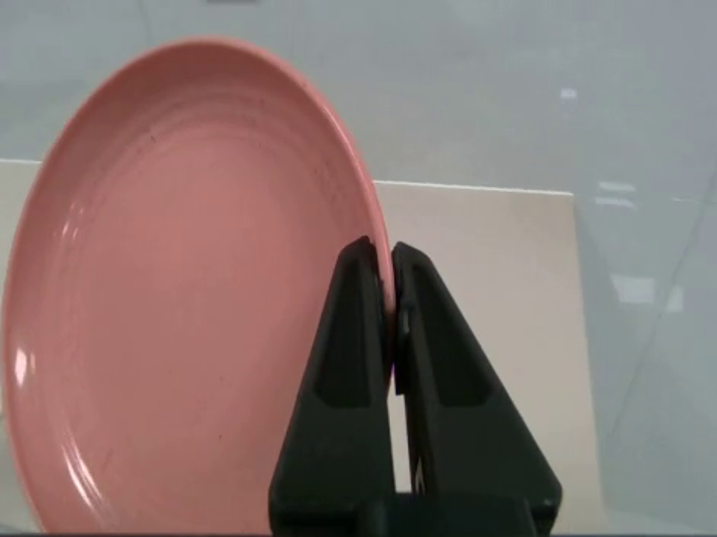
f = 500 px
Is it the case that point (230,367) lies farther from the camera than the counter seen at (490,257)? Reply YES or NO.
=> NO.
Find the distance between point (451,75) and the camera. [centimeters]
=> Maybe 65.1 cm.
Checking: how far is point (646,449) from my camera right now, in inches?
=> Roughly 38.8 in from the viewpoint.
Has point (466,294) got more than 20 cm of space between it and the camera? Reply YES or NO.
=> YES.
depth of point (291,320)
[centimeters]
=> About 16.1 cm from the camera.
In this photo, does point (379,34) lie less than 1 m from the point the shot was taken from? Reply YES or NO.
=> YES.
